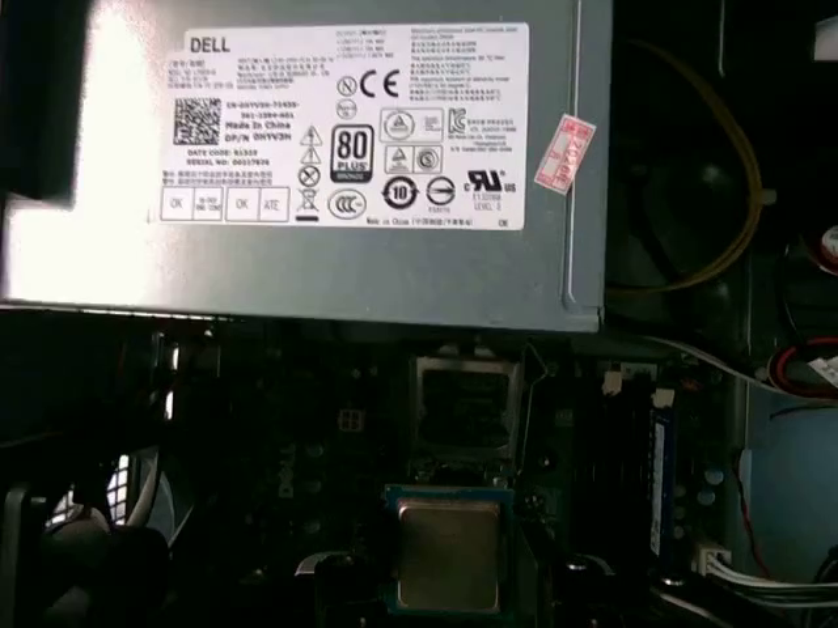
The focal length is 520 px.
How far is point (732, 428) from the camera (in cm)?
24.1
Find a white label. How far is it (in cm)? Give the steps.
Location: (382, 124)
Opposite edges: (167, 120), (526, 127)
Apparent size = √((526 - 167)² + (127 - 120)²) = 359 px
True size ≈ 7.6 cm
Distance from the camera = focal length × true size / apparent size = 520 × 7.6 / 359 = 11.0 cm
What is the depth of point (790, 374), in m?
0.208
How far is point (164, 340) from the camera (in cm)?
21.8
